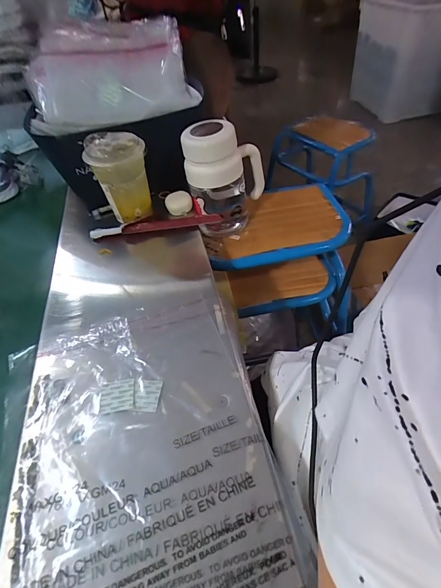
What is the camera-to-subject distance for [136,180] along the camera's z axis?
1.613 feet

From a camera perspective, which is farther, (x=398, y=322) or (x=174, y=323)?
(x=174, y=323)

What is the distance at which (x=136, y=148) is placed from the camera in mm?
479

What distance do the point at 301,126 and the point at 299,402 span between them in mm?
1089

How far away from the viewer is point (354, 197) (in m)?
1.637

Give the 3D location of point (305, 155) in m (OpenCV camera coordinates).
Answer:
(0.338, -0.550, 1.277)

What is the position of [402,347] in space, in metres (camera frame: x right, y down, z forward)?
(0.079, 0.023, 0.140)

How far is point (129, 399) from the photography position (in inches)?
13.70

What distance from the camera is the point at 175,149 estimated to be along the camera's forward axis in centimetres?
56.7

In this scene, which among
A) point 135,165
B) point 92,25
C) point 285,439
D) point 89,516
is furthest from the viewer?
point 92,25

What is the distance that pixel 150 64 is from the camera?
2.154 ft

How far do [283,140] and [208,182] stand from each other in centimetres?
79.8

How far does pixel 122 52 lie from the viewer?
638 mm

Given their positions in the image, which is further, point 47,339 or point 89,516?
point 47,339

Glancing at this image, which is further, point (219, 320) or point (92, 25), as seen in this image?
point (92, 25)

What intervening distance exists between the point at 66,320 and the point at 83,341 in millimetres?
45

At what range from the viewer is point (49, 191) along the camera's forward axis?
0.745 meters

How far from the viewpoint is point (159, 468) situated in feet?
0.993

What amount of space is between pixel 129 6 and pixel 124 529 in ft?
2.780

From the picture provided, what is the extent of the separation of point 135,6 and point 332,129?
0.769 m

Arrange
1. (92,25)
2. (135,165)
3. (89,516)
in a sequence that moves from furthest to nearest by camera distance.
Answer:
(92,25), (135,165), (89,516)

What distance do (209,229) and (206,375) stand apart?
33.2 cm

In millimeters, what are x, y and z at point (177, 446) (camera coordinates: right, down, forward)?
(-42, 149, 314)
